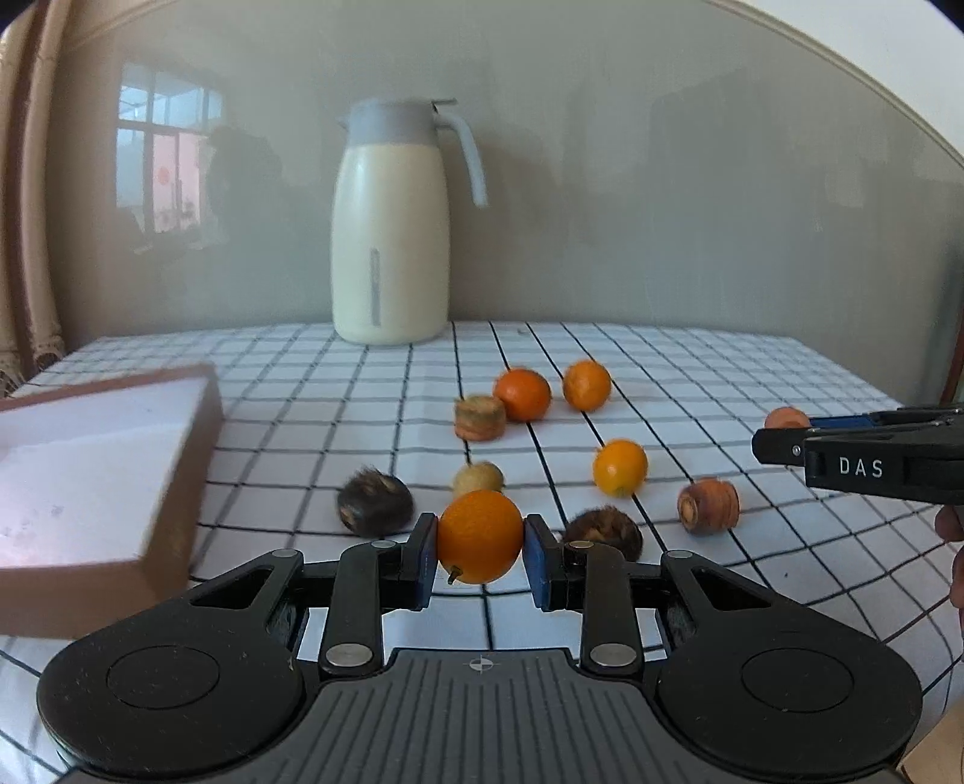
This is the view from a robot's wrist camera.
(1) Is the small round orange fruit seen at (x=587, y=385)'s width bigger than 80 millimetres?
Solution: nope
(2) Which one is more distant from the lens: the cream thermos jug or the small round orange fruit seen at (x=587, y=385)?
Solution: the cream thermos jug
